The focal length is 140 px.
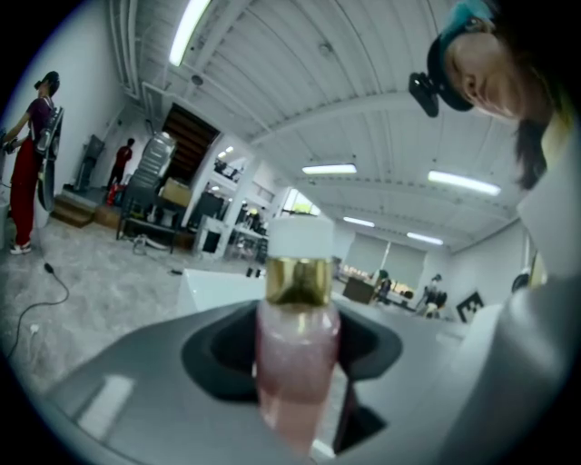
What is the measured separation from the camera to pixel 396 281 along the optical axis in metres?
4.843

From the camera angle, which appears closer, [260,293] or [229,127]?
[260,293]

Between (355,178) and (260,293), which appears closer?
(260,293)

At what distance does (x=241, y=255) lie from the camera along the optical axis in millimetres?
3746

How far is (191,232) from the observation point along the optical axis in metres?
2.605

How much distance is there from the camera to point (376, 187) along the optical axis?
266.2cm

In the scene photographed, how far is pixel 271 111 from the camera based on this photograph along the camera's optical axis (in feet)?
6.130

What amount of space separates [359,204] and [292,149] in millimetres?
2848

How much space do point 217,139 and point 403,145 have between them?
399.3cm

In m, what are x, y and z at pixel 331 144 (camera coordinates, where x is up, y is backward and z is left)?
(1.636, -2.231, -0.748)

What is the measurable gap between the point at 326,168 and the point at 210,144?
306.2 centimetres

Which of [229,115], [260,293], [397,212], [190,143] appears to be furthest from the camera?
[397,212]

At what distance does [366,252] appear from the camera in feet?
19.336

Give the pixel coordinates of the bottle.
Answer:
(296, 349)

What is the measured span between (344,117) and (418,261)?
241.72 inches

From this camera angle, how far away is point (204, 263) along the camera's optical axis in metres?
2.210

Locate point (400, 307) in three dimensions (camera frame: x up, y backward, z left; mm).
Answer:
(-2971, -4181, -4343)

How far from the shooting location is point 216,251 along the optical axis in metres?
2.497
